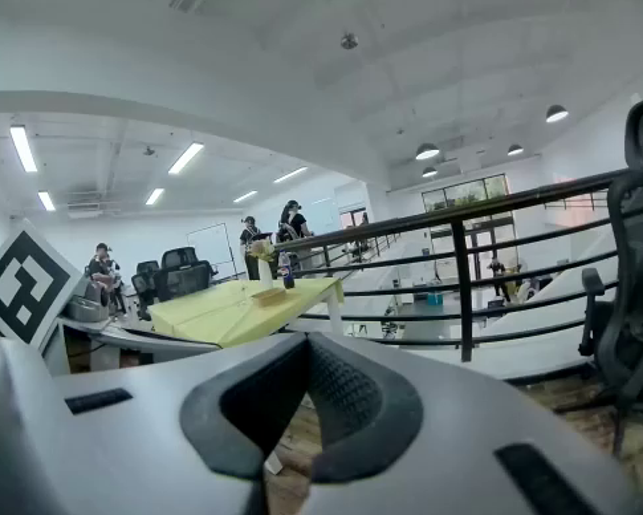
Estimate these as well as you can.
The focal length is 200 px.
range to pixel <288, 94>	215.0 centimetres.
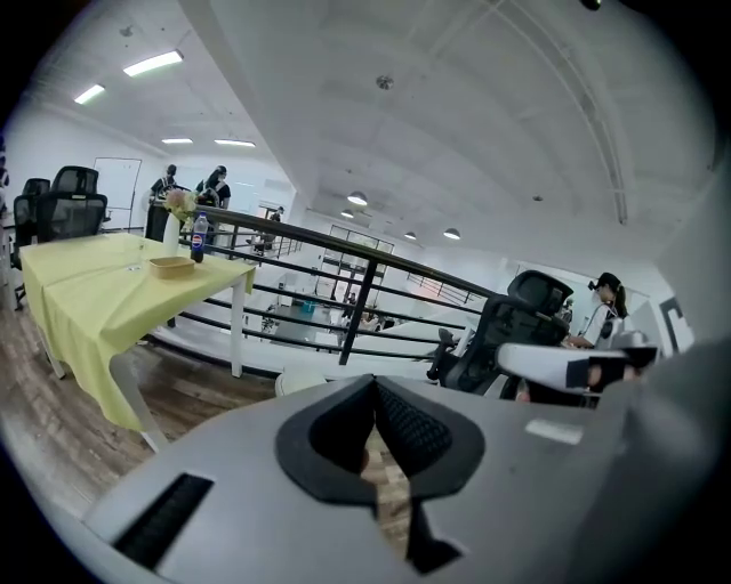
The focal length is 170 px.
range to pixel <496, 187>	322.5 centimetres.
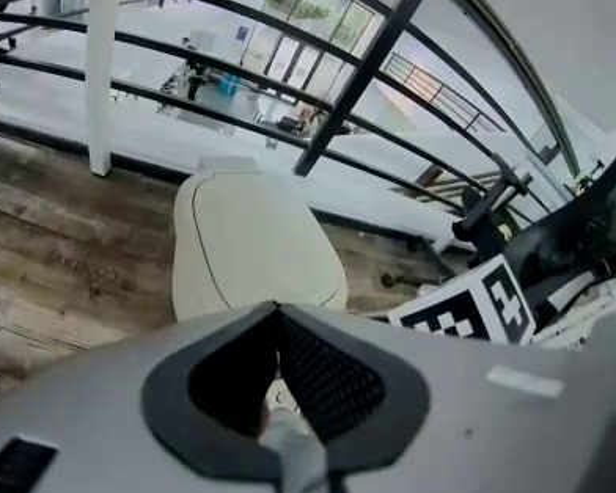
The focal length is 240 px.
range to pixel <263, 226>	33.1 centimetres.
